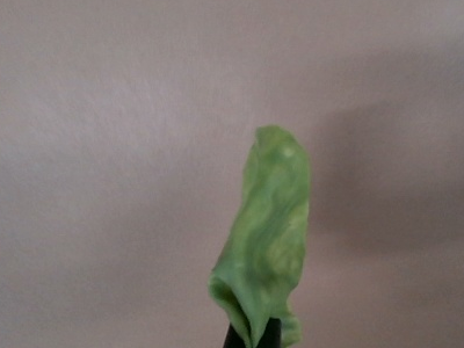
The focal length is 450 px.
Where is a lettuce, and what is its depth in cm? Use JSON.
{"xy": [254, 275], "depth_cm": 15.6}
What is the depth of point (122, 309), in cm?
31.4
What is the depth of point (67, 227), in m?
0.305
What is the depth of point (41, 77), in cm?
28.8
